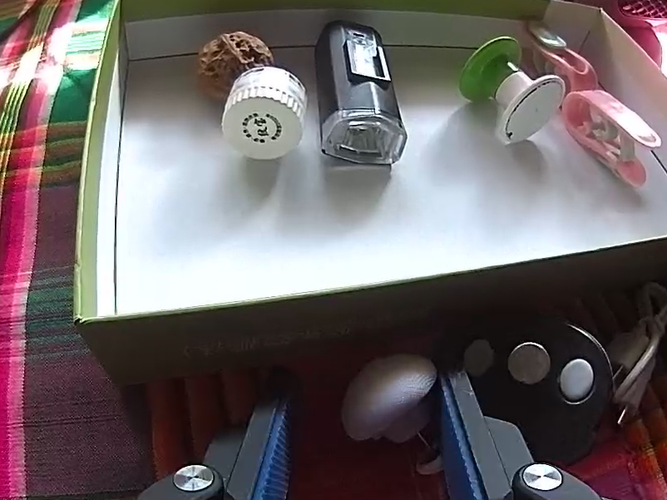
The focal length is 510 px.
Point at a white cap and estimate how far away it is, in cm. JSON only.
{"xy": [269, 102], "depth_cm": 15.3}
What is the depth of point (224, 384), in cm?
12.6
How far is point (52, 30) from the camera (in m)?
0.208
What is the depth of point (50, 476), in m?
0.102
